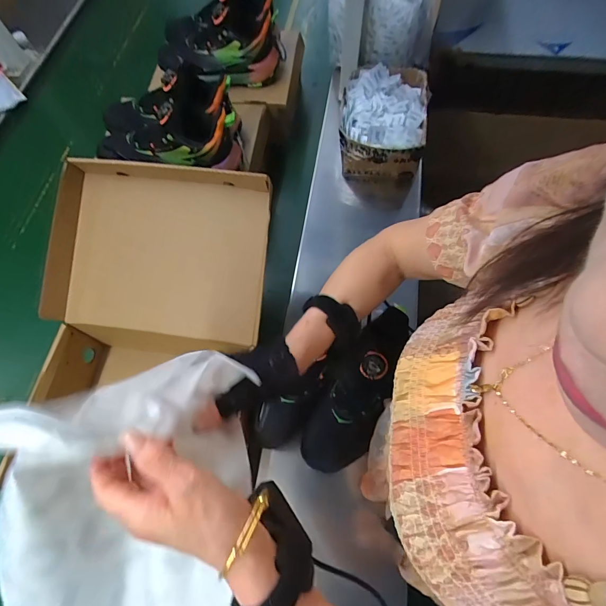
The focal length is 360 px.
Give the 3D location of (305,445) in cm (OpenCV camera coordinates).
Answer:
(0.4, 21.5, 53.9)

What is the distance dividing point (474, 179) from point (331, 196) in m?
0.51

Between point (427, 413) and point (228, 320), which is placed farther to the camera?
point (228, 320)

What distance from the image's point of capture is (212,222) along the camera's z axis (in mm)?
579

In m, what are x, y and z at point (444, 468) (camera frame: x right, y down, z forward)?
(0.098, 0.115, 0.248)

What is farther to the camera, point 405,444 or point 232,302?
point 232,302

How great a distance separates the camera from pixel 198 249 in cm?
59.7

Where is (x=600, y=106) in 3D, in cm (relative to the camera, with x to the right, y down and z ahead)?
(85.1, -56.2, 102.0)

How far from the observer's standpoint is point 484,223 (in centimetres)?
29.4

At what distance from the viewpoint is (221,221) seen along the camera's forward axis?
0.58m

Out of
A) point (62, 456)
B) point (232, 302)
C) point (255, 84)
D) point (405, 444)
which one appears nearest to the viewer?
point (62, 456)

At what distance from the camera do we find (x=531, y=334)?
0.22 m

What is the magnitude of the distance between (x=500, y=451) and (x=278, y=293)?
0.56m

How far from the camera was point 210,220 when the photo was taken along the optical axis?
0.58 metres

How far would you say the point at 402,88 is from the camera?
772 millimetres

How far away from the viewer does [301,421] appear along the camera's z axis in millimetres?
534

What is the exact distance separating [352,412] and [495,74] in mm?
958

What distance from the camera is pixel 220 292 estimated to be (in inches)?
24.96

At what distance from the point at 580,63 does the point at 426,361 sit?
1.11m

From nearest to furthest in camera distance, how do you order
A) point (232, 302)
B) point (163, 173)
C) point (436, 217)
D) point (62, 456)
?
point (62, 456) < point (436, 217) < point (163, 173) < point (232, 302)

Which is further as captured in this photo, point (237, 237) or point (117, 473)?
point (237, 237)

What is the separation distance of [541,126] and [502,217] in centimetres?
109.9

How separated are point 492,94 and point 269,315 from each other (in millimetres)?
864
